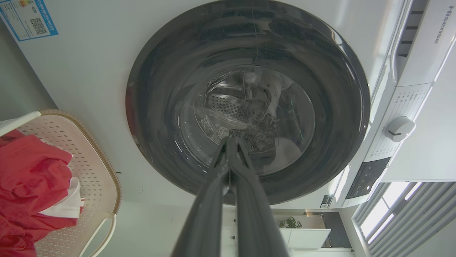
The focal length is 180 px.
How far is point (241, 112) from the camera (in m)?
0.40
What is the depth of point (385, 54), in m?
0.28
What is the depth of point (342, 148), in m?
0.35
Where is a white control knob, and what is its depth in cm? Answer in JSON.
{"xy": [399, 129], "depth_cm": 35.3}
